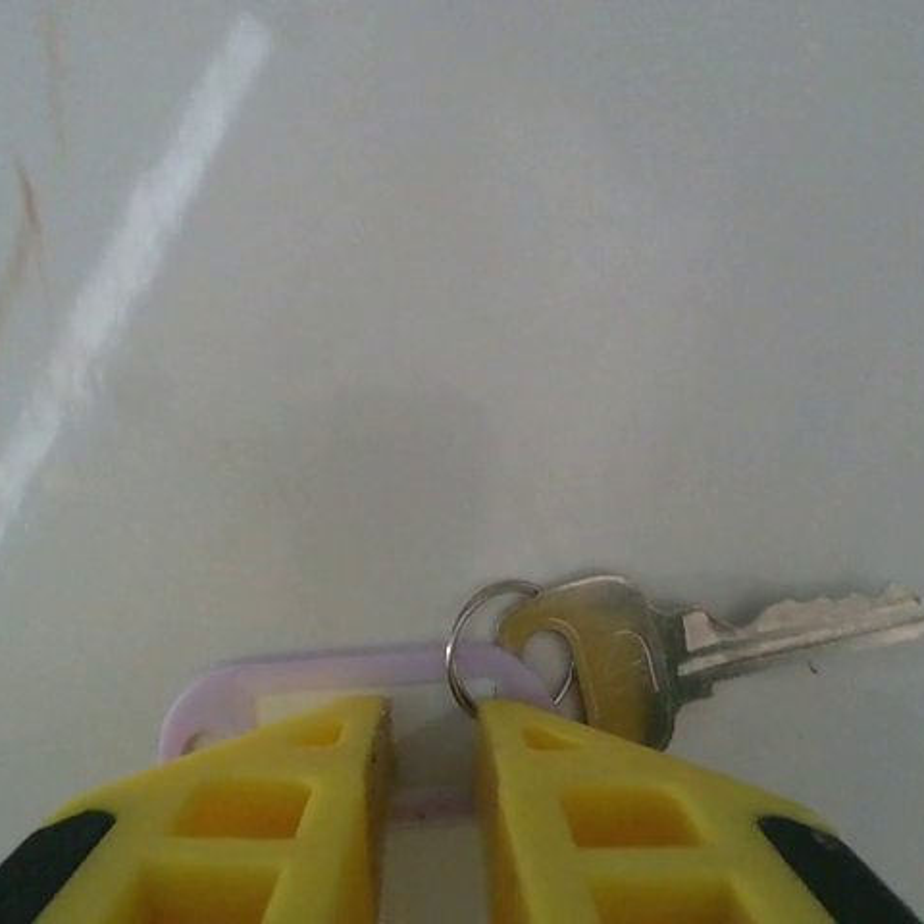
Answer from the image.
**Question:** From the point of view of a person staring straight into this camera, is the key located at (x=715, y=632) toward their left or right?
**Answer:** left

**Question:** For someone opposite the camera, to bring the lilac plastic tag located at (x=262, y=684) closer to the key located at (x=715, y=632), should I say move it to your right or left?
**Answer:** left

